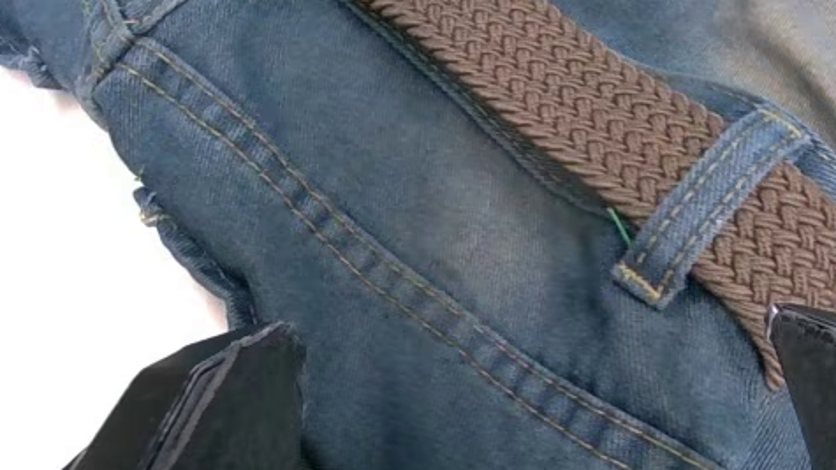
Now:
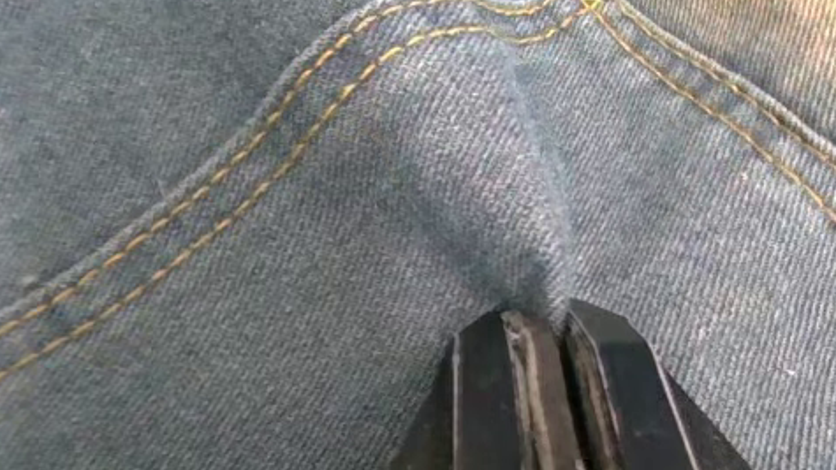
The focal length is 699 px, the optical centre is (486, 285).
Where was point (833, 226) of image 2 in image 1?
out of view
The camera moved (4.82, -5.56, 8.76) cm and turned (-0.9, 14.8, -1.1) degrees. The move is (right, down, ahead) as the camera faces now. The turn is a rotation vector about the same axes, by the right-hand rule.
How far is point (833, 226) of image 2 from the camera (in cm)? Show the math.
In image 1: out of view, so can't triangulate
Depth by eye ≈ 10.0 cm
